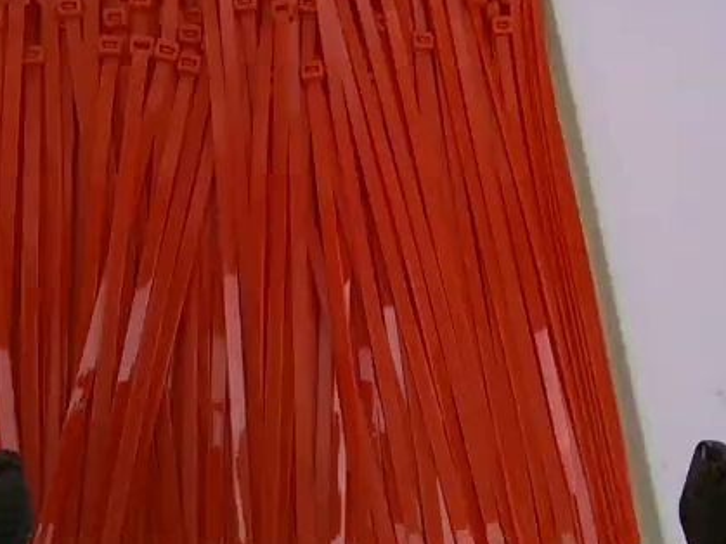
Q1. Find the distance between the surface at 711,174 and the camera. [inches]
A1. Looks like 12 inches.

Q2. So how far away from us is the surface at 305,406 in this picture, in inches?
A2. Maybe 10 inches.

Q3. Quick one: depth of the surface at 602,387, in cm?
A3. Maybe 27 centimeters.

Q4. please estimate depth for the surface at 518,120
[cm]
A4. The surface at 518,120 sits about 29 centimeters away.

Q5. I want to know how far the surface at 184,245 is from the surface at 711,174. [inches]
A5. Around 9 inches.

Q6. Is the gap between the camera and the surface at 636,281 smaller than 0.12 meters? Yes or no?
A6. no

